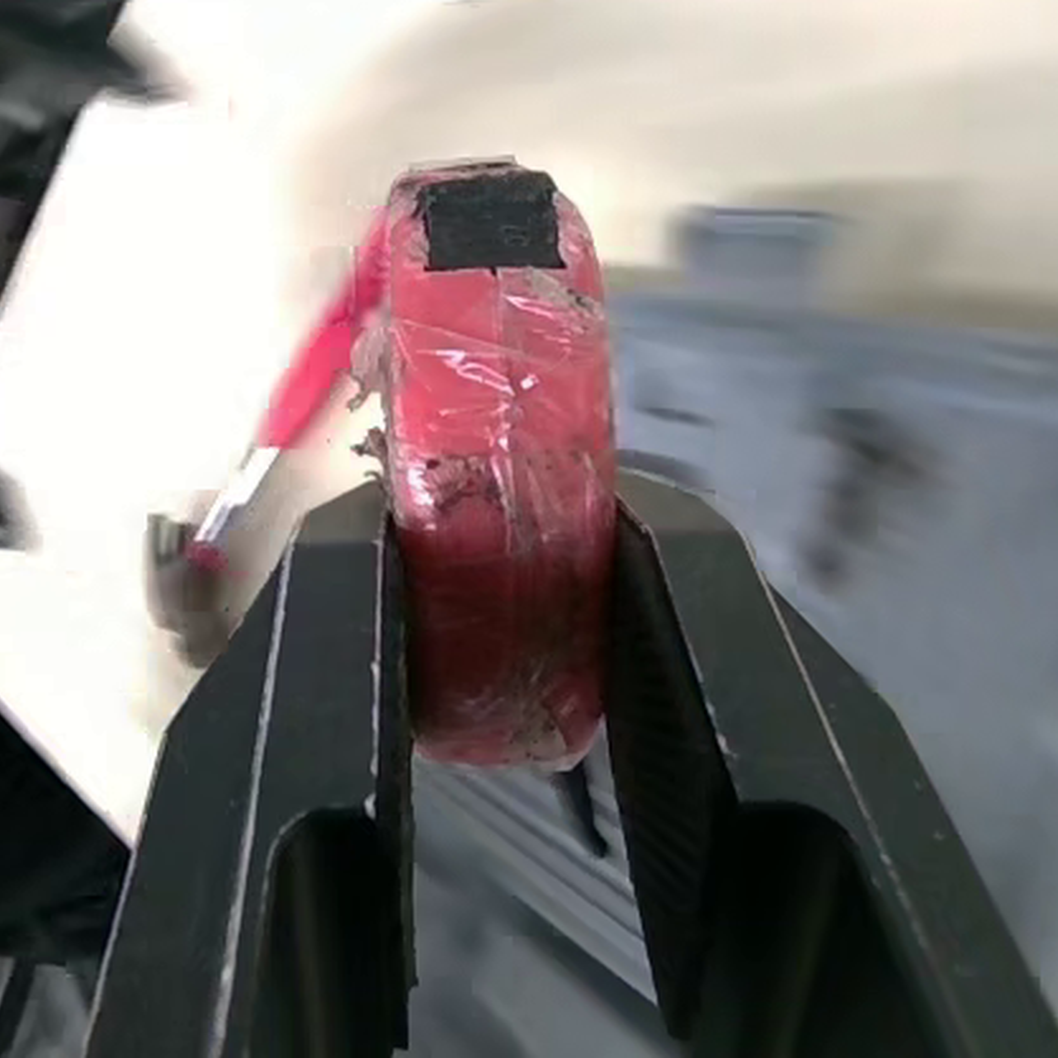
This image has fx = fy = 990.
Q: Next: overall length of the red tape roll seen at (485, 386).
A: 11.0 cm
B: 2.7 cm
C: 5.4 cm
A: C
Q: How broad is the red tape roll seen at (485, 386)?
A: 1.8 cm.
